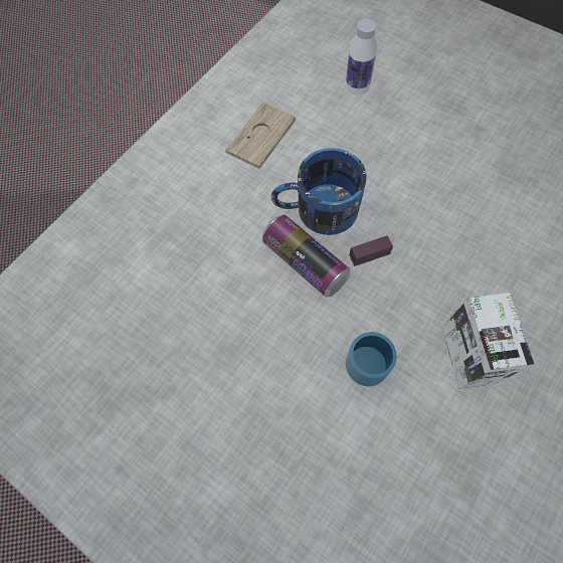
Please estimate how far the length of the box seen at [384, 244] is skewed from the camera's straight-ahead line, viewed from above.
approximately 74°
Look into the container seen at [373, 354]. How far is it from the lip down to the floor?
approximately 0.052 m
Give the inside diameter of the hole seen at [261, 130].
approximately 0.030 m
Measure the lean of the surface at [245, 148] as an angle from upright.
approximately 90°
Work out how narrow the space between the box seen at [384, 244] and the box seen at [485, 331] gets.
approximately 0.131 m
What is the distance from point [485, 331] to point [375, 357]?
approximately 0.157 m
